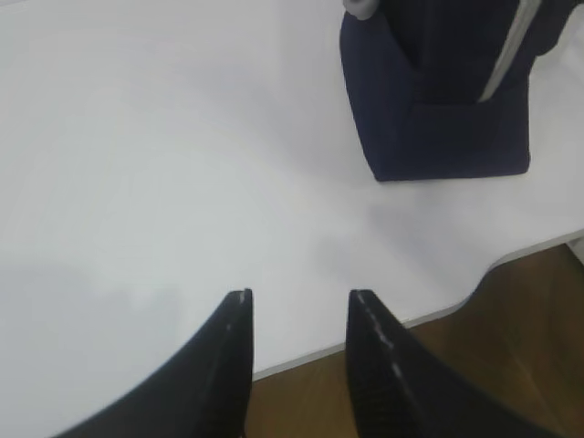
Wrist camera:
how much further is the spot at pixel (136,187) than the spot at pixel (422,272) from the cam
(Unit: m) Use a full sentence.
Answer: The spot at pixel (136,187) is more remote from the camera than the spot at pixel (422,272) by 0.077 m.
Please determine how far apart the spot at pixel (234,106) and the spot at pixel (331,24) are. (Unit: m) Use a full sentence.
Answer: The straight-line distance between the spot at pixel (234,106) and the spot at pixel (331,24) is 0.191 m.
Less than 0.4 m between the lens and the spot at pixel (140,92)? True or false?
Answer: false
how much further is the spot at pixel (87,151) than the spot at pixel (90,396) from the cam
(Unit: m) Use a full sentence.
Answer: How much farther the spot at pixel (87,151) is than the spot at pixel (90,396) from the camera: 0.155 m.
The spot at pixel (234,106) is less than 0.24 m from camera, true? True or false?
Answer: false
i need the depth for the spot at pixel (331,24)
(Unit: m) Tell me briefly.
Answer: The depth of the spot at pixel (331,24) is 0.594 m.
